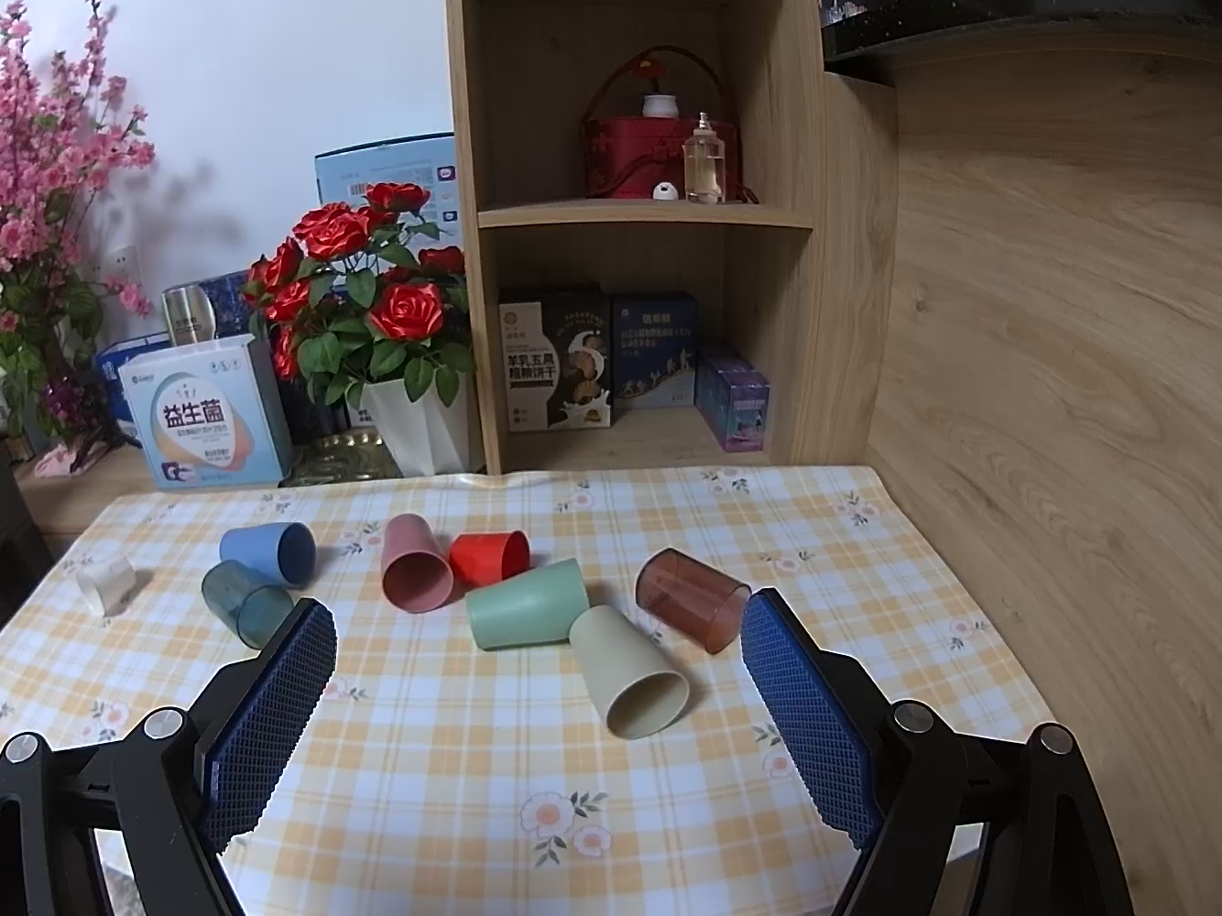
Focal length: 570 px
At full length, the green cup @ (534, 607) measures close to 105 mm.
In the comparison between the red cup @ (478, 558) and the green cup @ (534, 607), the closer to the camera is the green cup.
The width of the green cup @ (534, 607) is 66 mm.
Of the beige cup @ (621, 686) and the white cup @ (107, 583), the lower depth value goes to the beige cup.
